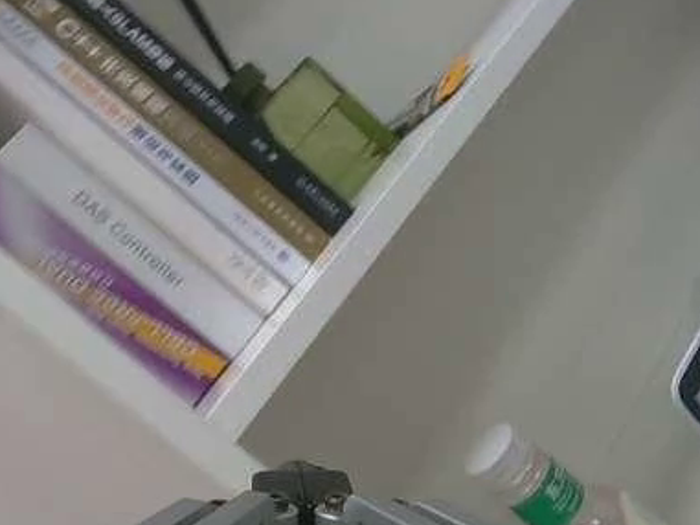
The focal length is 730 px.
depth at the point at (x=432, y=61) - 0.720 m
depth margin the point at (x=270, y=456) over the point at (x=85, y=6) - 0.164 m
depth at the point at (x=190, y=46) - 0.628 m
the point at (x=634, y=474) camera distance - 0.638 m
farther one between the point at (x=322, y=287) and the point at (x=462, y=122) - the point at (x=462, y=122)
